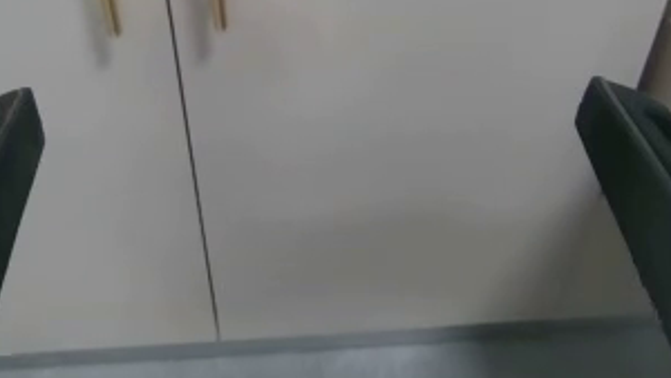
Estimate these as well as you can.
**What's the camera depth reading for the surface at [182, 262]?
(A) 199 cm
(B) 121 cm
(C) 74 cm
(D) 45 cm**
C

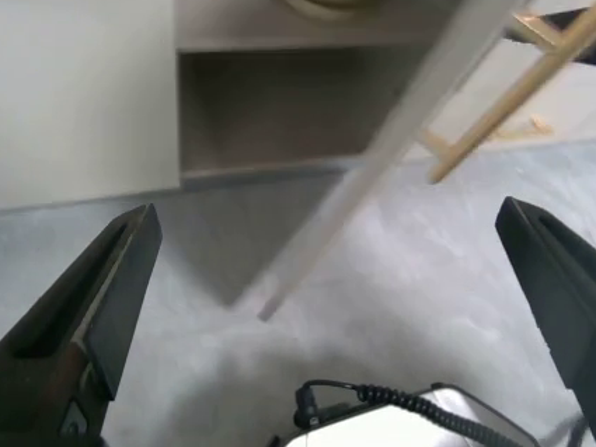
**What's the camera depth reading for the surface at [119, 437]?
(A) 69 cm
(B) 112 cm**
A

